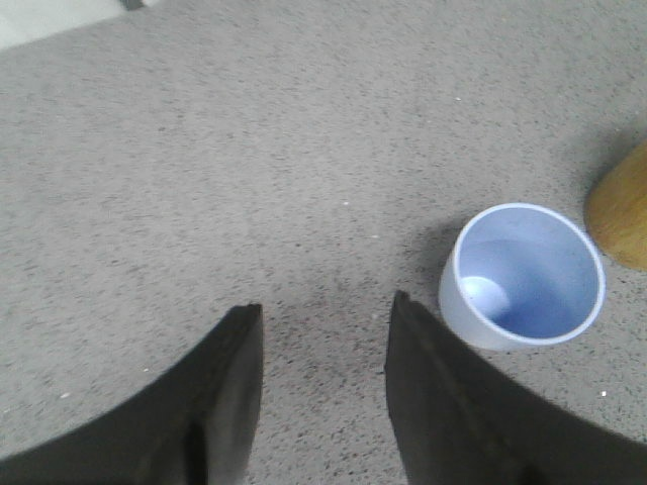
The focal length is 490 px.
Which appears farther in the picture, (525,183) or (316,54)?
(316,54)

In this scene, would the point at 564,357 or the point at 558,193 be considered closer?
the point at 564,357

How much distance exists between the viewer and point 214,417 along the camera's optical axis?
7.8 centimetres

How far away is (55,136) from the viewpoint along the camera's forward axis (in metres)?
0.426

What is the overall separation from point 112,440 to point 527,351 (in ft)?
1.112

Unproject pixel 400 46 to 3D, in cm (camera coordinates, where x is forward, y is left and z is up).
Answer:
(45.3, -7.0, 15.8)

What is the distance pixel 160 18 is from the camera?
0.470 m

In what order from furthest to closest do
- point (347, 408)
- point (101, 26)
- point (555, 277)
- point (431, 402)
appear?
1. point (101, 26)
2. point (347, 408)
3. point (555, 277)
4. point (431, 402)

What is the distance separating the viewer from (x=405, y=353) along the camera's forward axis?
105 millimetres

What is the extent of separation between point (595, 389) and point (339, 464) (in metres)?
0.182

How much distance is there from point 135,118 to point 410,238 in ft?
0.841

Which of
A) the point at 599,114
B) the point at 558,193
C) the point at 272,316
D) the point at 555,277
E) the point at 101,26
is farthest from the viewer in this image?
the point at 101,26

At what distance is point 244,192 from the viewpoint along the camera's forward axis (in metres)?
0.404

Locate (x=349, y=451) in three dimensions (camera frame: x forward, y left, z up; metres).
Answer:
(0.332, -0.017, -0.154)

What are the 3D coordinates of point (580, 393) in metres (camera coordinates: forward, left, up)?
(0.341, -0.175, -0.118)

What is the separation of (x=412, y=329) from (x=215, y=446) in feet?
0.143

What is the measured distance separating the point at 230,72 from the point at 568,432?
0.430m

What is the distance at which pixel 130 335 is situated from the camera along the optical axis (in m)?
0.363

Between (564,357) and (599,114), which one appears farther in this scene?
(599,114)

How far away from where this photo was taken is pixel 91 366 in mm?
356

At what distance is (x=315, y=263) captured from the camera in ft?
1.247

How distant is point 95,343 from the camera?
1.187 ft

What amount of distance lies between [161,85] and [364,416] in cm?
32.4
